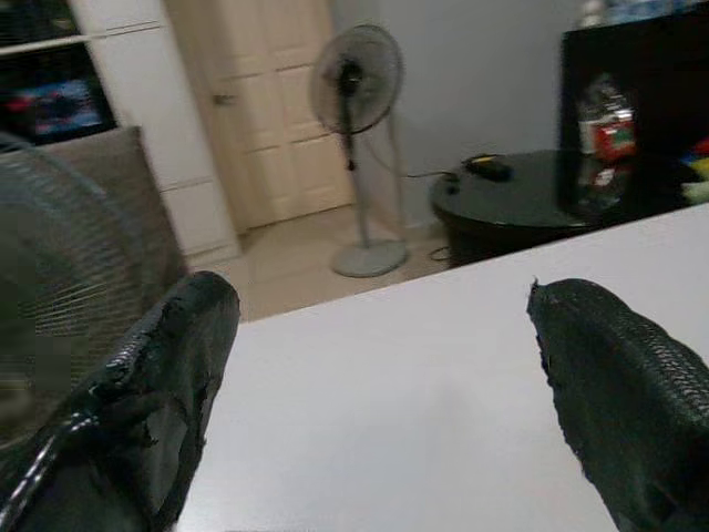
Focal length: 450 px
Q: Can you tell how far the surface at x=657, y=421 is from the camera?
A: It's about 62 mm away.
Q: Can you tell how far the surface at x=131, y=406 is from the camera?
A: It's about 62 mm away.
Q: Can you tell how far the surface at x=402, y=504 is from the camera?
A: It's about 244 mm away.
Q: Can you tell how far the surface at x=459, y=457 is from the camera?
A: It's about 261 mm away.
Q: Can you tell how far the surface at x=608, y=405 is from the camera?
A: It's about 73 mm away.
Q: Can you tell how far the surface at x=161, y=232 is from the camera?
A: It's about 883 mm away.
